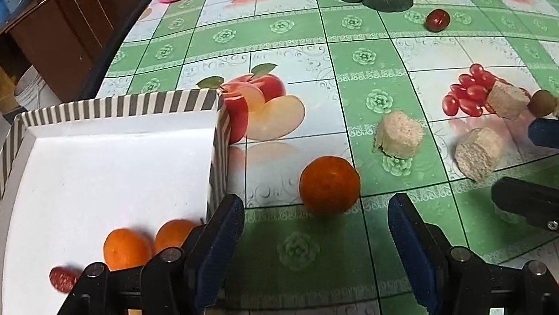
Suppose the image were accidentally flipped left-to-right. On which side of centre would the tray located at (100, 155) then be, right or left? Right.
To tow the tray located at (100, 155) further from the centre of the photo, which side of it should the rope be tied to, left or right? Left.
